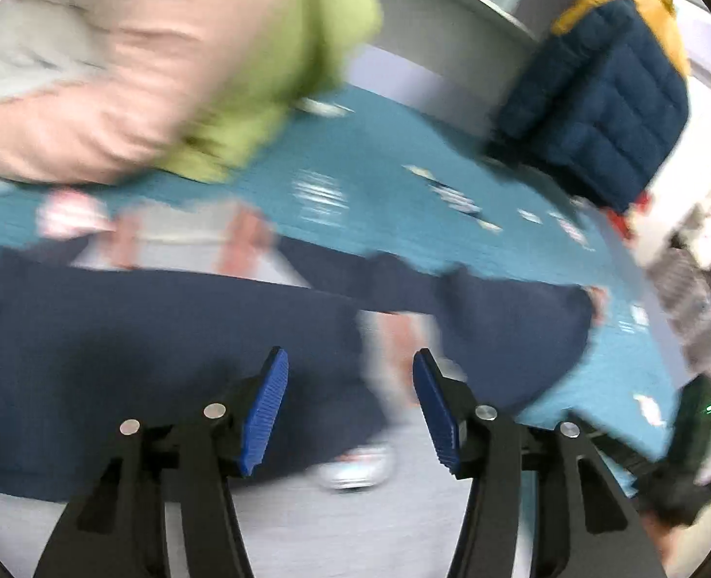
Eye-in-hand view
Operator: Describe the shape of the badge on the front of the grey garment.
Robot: The badge is round.
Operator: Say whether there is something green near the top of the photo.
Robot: Yes, there is.
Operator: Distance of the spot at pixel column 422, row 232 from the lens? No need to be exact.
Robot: around 34 centimetres
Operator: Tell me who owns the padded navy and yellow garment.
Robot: Can't tell from the photo.
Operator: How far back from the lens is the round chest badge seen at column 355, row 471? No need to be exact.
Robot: around 16 centimetres
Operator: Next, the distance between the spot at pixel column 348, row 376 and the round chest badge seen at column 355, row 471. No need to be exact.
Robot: around 6 centimetres
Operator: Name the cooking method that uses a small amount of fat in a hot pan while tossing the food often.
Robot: Sautéing.
